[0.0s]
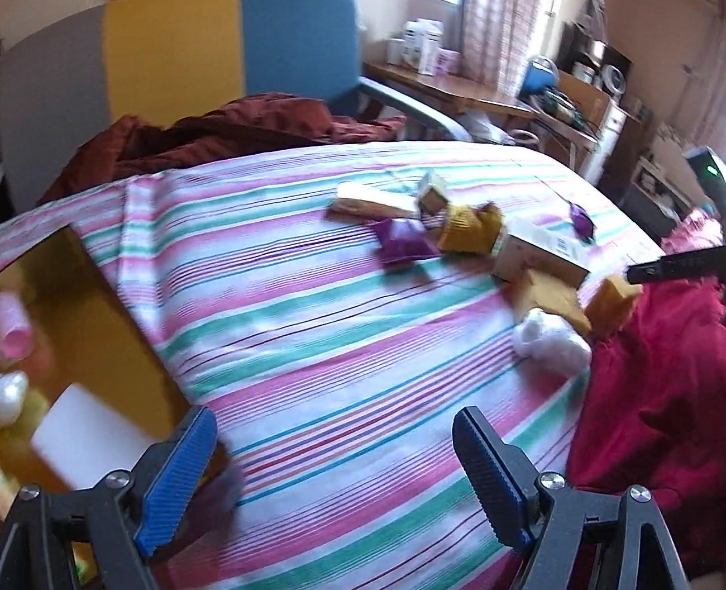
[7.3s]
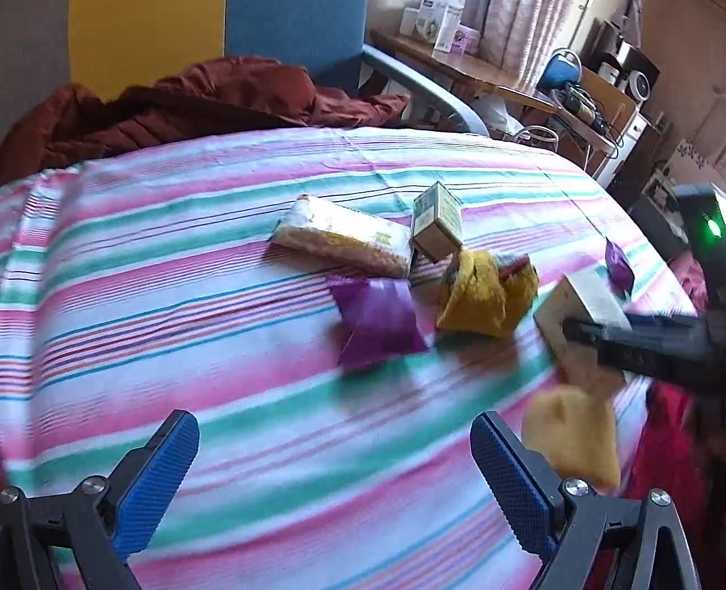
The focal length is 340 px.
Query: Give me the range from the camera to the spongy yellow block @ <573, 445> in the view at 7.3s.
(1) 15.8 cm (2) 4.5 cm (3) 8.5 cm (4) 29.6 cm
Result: 1
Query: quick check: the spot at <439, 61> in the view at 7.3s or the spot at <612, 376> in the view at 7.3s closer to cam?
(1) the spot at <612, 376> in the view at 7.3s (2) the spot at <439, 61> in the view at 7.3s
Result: 1
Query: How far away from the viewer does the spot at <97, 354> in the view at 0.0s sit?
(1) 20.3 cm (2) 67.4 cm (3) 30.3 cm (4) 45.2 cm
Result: 1
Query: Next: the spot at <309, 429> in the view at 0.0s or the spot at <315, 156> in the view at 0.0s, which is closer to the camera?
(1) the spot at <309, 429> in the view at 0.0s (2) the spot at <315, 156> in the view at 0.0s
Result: 1
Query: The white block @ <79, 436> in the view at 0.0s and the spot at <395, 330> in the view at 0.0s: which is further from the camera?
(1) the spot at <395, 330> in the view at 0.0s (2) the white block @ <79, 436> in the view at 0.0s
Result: 1
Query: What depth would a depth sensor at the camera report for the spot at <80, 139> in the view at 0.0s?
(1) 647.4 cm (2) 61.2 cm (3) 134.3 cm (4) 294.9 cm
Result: 2
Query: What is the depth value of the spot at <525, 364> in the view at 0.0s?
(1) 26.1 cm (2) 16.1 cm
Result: 1
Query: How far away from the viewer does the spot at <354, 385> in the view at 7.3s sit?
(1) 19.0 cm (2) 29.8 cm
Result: 1
